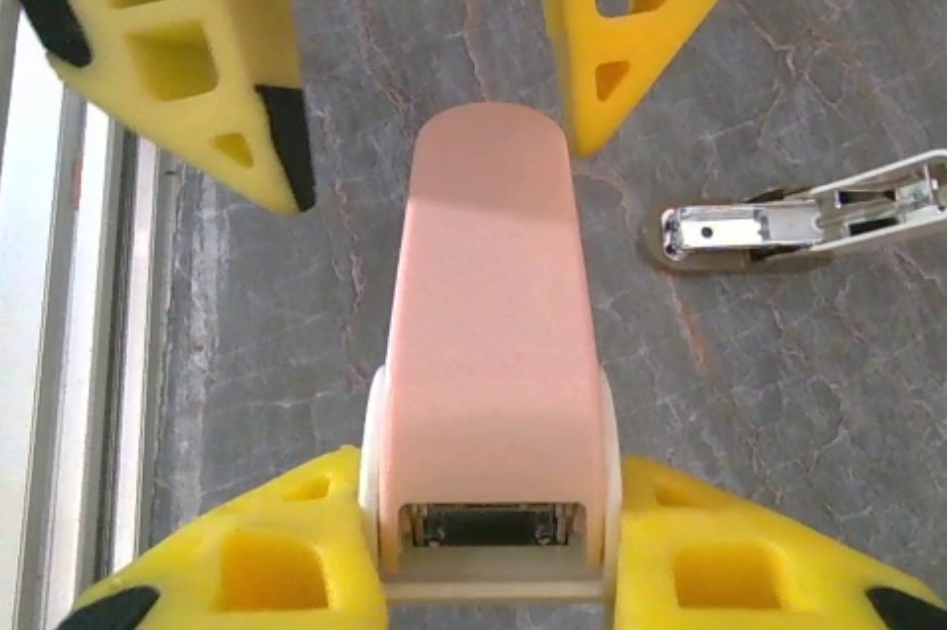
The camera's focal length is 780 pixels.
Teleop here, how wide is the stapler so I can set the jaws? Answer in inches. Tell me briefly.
It's about 0.9 inches across.

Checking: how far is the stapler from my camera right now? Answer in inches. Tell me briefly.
Its depth is about 3.4 inches.

